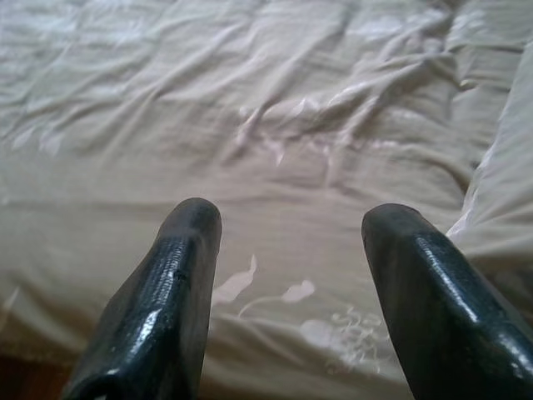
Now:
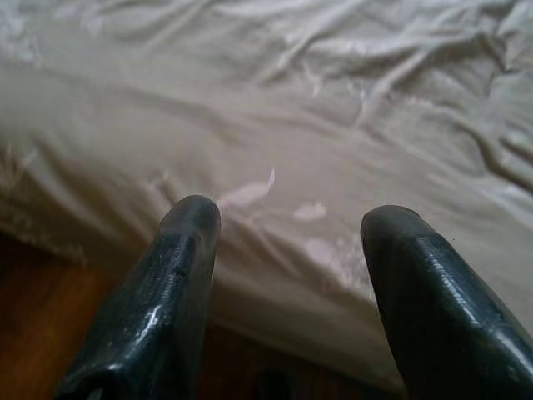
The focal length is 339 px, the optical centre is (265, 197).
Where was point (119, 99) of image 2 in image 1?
[89, 216]
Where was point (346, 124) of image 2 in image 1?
[316, 187]
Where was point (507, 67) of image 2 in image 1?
[462, 84]
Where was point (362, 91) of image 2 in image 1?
[325, 147]
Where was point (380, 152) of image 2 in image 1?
[355, 208]
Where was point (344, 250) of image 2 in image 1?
[341, 326]
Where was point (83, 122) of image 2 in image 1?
[58, 249]
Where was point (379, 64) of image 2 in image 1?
[335, 115]
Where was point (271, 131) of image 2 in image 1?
[243, 213]
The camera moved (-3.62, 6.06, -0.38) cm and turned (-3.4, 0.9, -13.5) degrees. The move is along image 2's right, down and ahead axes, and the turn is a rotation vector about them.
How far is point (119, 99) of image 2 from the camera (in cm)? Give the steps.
In image 1: (89, 216)
Lens distortion: small
Corrected for the turn = (89, 216) rotated by (3.4, -0.9, 13.5) degrees = (85, 153)
Shift in y = 153 - 99 = 54 px
Pixels from centre = 153 - 197 = -44 px
Depth = (focal length * move down - pixels from centre * move ahead) / shift = (339 * 6.06 - (-44) * (-0.38)) / 54 = (2054.34 - 16.72) / 54 = 2037.62 / 54 = 37.7 cm
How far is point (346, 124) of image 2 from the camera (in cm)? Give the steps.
In image 1: (316, 187)
Lens distortion: small
Corrected for the turn = (316, 187) rotated by (3.4, -0.9, 13.5) degrees = (314, 179)
Shift in y = 179 - 124 = 55 px
Pixels from centre = 179 - 197 = -18 px
Depth = (focal length * move down - pixels from centre * move ahead) / shift = (339 * 6.06 - (-18) * (-0.38)) / 55 = (2054.34 - 6.84) / 55 = 2047.5 / 55 = 37.2 cm
